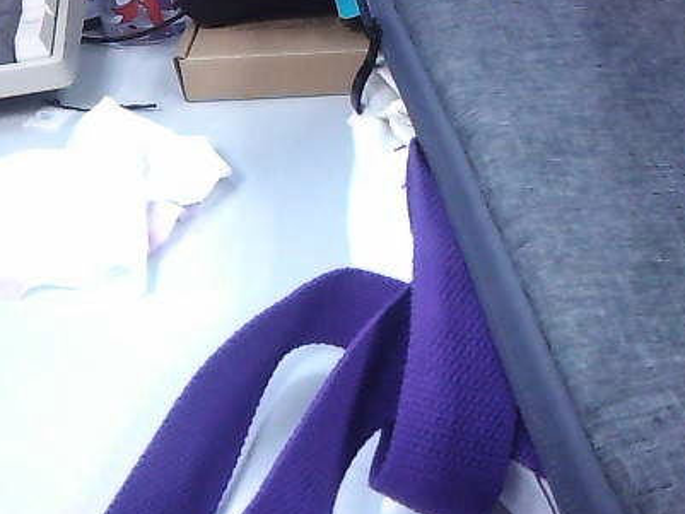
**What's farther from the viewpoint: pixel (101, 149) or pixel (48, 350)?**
Pixel (101, 149)

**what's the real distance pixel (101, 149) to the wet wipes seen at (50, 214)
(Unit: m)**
0.058 m

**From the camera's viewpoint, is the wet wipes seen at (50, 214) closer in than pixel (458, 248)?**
No

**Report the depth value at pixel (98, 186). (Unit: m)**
0.387 m

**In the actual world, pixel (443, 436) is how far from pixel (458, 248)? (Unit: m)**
0.045 m

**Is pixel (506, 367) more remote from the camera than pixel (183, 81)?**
No

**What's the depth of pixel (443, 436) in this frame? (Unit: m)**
0.159 m

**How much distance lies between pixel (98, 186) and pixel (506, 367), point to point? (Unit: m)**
0.280 m

